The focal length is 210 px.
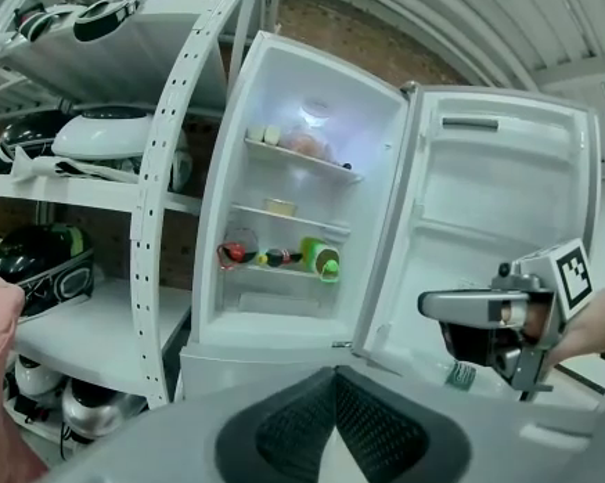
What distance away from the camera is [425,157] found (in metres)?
0.447

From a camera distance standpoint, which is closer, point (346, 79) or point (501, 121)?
point (501, 121)

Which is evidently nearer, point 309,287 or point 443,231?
point 443,231

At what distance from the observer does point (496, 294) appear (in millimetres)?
134

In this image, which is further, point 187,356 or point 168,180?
point 187,356

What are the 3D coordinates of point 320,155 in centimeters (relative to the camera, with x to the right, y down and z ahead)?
(5.3, -28.2, 66.7)

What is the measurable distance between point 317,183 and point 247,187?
0.309 m

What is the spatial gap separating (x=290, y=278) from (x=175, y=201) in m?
0.396

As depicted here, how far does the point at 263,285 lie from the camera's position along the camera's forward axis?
0.652 meters

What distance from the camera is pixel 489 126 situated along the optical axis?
1.039 feet

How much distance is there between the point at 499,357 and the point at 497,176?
397mm

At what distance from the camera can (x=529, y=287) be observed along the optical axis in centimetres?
12.5

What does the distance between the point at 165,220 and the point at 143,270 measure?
72.2cm

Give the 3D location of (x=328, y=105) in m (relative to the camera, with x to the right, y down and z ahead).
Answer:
(0.078, -0.477, 0.673)

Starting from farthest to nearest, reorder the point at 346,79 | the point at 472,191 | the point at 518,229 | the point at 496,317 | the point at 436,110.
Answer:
the point at 346,79 → the point at 436,110 → the point at 472,191 → the point at 518,229 → the point at 496,317

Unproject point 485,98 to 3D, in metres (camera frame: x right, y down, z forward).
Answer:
(0.426, -0.374, 0.351)

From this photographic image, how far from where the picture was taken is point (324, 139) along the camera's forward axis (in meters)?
0.663

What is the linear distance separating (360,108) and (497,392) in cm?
88.4

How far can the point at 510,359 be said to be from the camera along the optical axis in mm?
123

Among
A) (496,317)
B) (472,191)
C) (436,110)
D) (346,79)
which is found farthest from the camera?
(346,79)

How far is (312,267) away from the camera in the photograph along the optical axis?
721 millimetres

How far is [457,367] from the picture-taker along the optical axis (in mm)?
313

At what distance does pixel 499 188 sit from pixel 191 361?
0.822m
